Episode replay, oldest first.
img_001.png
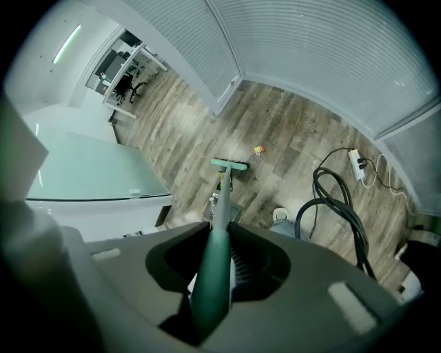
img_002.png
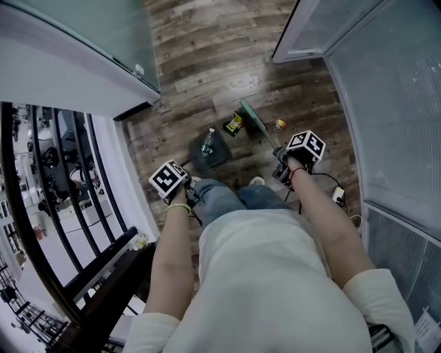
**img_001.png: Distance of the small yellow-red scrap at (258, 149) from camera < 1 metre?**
yes

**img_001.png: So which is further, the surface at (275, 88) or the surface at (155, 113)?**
I think the surface at (155, 113).

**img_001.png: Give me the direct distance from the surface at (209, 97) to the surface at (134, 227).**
Somewhere around 1.307 metres.

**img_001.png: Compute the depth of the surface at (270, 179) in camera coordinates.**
It's 0.685 metres away.

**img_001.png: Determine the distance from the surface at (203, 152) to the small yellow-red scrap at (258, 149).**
roughly 0.480 metres

